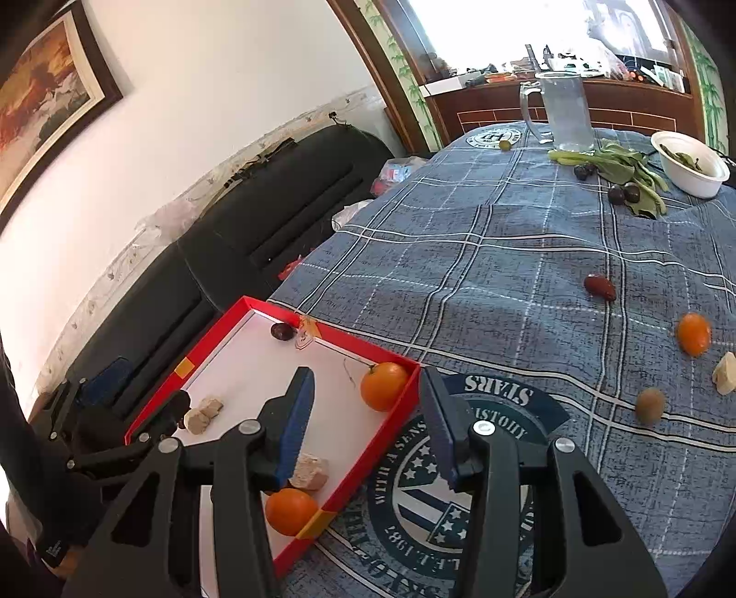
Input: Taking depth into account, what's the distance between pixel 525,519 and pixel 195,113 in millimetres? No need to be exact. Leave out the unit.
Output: 1434
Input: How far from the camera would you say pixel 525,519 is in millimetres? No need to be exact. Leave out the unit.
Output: 100
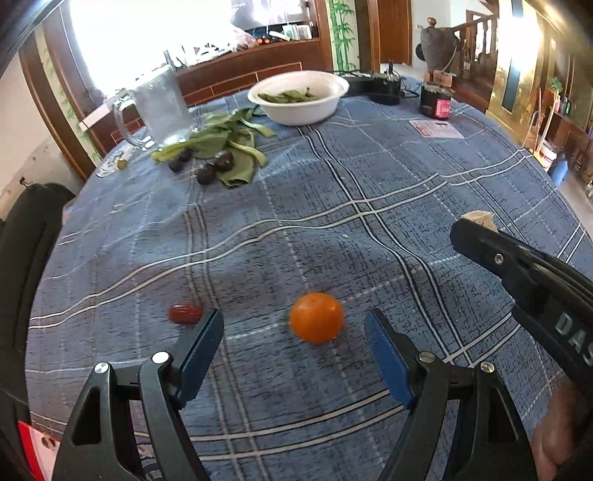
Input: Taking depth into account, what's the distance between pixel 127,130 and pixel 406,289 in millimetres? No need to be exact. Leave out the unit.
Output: 437
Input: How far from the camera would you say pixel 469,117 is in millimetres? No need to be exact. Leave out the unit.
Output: 268
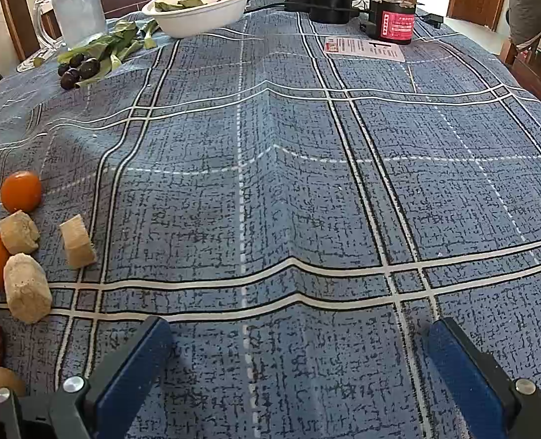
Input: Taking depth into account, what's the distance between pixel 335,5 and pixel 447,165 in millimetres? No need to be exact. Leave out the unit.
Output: 301
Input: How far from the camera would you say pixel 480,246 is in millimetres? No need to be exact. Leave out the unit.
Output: 123
